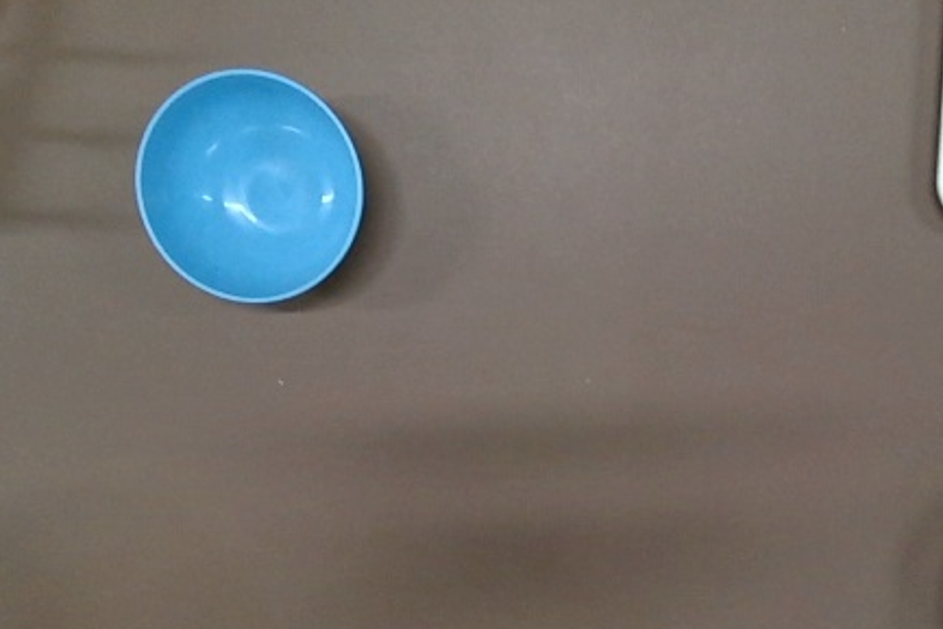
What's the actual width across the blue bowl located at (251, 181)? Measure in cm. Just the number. 13.4
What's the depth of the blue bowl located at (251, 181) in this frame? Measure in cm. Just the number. 53.7
